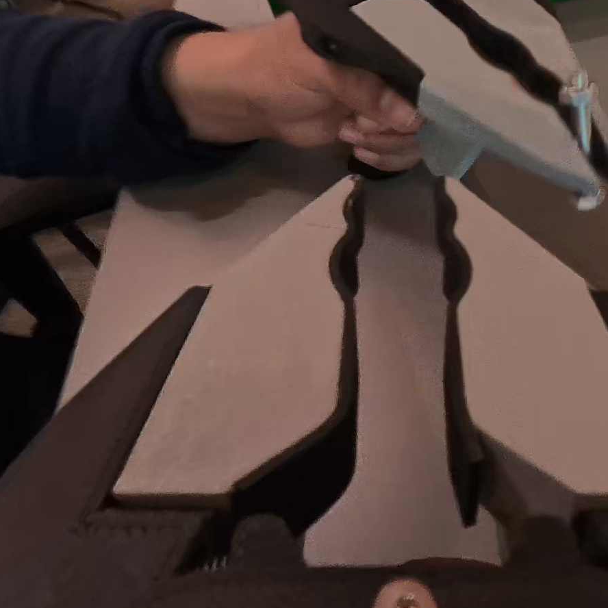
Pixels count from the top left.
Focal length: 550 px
Does the gap between the lens and the point at (516, 248) exceed 0.2 meters?
Answer:
Nope
Please identify which of the point at (44, 516) and the point at (383, 176) is nearest the camera.
Answer:
point at (44, 516)
Is the camera more than 0.2 meters away from the point at (219, 35)?
Answer:
Yep
